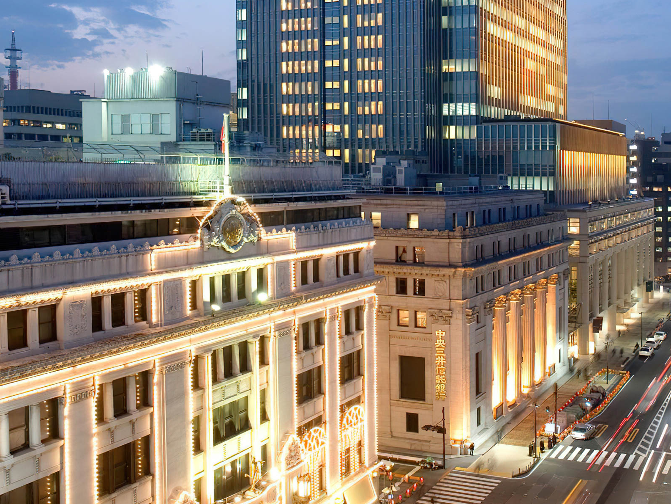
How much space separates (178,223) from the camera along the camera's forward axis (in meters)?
53.4

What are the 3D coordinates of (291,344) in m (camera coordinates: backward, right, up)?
(-63.00, -3.09, -6.48)

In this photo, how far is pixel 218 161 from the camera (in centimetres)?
6459

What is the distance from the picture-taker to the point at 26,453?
4181 cm

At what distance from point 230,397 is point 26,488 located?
16.8 m

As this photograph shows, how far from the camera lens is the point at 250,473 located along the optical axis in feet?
194

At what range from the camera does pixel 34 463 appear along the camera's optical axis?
42.2 meters

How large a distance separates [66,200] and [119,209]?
396 centimetres

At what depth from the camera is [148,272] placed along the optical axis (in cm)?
4968

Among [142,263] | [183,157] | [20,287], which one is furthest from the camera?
[183,157]

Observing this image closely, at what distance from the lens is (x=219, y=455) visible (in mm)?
56064

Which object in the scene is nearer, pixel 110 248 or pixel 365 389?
pixel 110 248

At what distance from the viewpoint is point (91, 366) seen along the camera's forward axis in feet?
148

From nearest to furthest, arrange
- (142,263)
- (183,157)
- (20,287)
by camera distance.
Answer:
(20,287) < (142,263) < (183,157)

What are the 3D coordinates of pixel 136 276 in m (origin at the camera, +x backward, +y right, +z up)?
(-48.75, -10.73, -1.30)

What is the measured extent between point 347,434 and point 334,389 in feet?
15.2

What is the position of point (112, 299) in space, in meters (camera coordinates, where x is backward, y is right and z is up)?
(-47.80, -11.82, -2.50)

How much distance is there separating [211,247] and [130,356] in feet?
32.7

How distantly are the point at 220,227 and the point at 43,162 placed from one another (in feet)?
40.1

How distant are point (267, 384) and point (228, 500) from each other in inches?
325

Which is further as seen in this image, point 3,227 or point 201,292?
point 201,292

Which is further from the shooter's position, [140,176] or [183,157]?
[183,157]

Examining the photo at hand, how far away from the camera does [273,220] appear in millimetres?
62864
